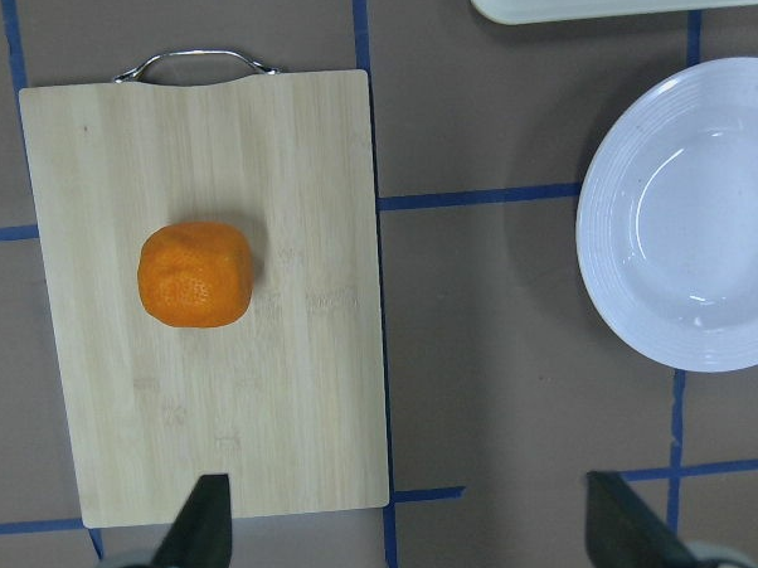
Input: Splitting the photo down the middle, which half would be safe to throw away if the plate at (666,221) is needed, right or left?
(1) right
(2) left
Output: 2
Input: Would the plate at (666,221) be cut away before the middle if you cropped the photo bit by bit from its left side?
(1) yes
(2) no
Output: 2
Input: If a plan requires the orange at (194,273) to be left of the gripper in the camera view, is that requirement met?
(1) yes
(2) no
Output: 1
